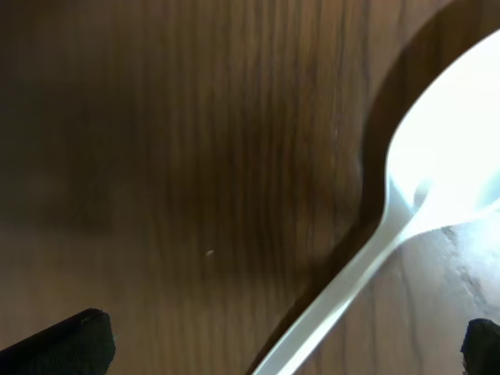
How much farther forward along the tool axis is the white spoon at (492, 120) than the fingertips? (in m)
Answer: Along the tool axis, the white spoon at (492, 120) sits beyond the tool tip by 0.028 m.
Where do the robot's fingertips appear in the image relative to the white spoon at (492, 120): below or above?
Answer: The robot's fingertips appear below the white spoon at (492, 120) in the image.
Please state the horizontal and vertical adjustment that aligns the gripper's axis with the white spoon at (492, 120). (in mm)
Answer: In gripper coordinates, pointing the fingers straight at the white spoon at (492, 120) calls for a shift of 55 mm to the right and 51 mm up.
